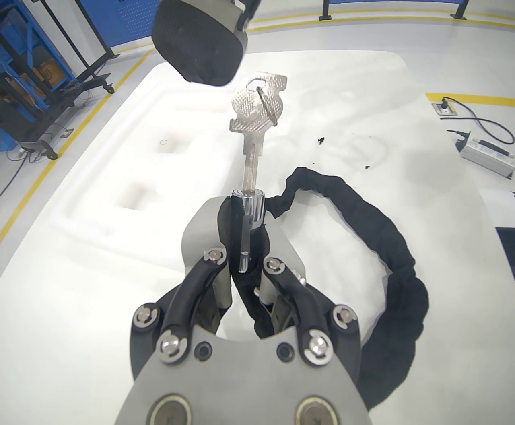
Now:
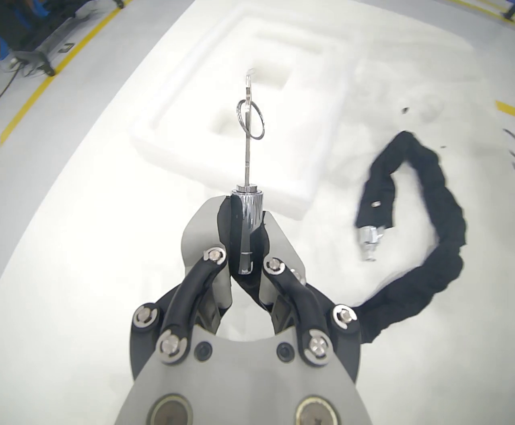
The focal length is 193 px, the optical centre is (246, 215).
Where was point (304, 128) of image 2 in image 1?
[199, 184]
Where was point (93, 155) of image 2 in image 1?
[36, 239]
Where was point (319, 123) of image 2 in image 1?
[212, 177]
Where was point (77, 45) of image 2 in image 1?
[76, 130]
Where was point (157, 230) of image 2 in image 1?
[74, 306]
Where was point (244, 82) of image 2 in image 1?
[154, 153]
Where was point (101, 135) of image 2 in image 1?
[45, 220]
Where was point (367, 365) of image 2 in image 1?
out of view
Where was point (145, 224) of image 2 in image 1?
[66, 300]
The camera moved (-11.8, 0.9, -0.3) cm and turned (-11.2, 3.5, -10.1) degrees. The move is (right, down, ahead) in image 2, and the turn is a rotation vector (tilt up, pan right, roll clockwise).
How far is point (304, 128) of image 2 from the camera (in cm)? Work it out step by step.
Same point in image 1: (199, 184)
Lens distortion: small
Corrected for the turn = (199, 184) rotated by (11.2, -3.5, 10.1) degrees = (193, 133)
Parallax in x = 193 - 304 = -111 px
Pixels from centre = 193 - 246 = -53 px
Depth = (focal length * move right - pixels from centre * move ahead) / parallax = (193 * (-11.8) - (-53) * (-0.3)) / (-111) = (-2277.4 - 15.9) / (-111) = -2293.3 / (-111) = 20.7 cm
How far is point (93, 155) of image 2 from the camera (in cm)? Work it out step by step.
Same point in image 1: (36, 239)
Lens distortion: too large to triangulate
Estimated depth: about 23.5 cm
